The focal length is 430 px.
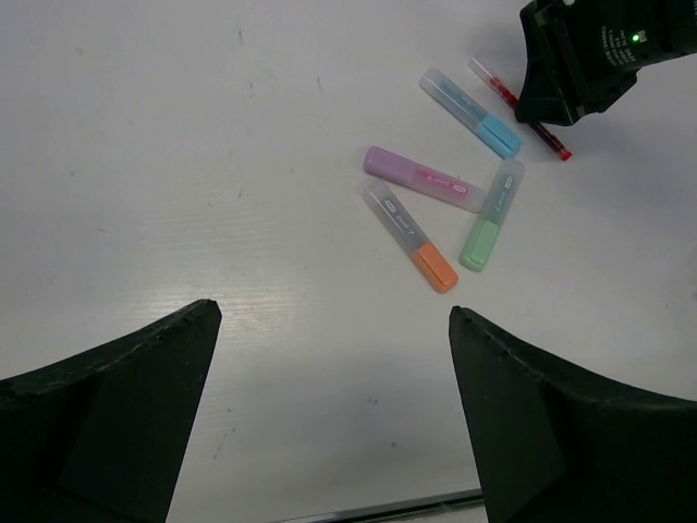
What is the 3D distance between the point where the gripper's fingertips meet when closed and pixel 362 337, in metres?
0.224

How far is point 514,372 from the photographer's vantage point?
9.1 centimetres

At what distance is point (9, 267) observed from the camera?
13.24 inches

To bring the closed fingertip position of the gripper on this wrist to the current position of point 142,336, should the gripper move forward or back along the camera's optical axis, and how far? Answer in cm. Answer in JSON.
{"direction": "back", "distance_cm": 4.2}

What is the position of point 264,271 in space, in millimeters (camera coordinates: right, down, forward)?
(-72, 5, 365)

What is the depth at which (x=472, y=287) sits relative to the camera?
1.284ft

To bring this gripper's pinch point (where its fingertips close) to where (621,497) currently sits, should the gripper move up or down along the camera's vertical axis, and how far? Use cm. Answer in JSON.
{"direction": "down", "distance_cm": 1.6}

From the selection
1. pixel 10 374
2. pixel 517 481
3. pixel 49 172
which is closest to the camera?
pixel 517 481

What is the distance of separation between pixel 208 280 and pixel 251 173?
10.1cm

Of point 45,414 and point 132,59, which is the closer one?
point 45,414

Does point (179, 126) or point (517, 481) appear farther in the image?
point (179, 126)

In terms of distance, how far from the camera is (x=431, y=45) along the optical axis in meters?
0.430

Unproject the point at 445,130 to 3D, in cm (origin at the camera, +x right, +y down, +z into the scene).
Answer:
(9.5, -13.2, 41.5)

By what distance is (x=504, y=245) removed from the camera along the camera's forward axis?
40.4 centimetres

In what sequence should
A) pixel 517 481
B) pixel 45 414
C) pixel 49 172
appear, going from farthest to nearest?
pixel 49 172 → pixel 517 481 → pixel 45 414

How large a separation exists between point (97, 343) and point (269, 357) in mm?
136

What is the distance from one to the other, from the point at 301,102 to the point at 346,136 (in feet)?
0.174

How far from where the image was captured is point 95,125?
366mm

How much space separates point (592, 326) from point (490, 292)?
4.21 inches

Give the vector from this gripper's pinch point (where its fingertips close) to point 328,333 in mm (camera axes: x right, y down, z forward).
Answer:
(-11, 41, 215)

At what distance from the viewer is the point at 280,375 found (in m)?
0.353

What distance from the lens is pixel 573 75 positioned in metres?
0.327

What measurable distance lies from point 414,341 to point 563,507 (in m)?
0.302

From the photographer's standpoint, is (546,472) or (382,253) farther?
(382,253)

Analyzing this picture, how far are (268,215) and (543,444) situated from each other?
324mm

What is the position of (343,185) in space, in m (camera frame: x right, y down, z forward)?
(-0.005, -0.072, 0.389)

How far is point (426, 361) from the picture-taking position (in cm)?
37.3
